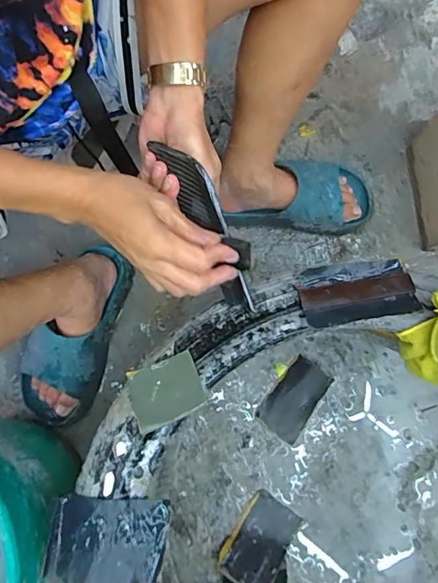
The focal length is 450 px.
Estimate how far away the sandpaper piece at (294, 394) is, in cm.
66.9
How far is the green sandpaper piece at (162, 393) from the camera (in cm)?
44.9
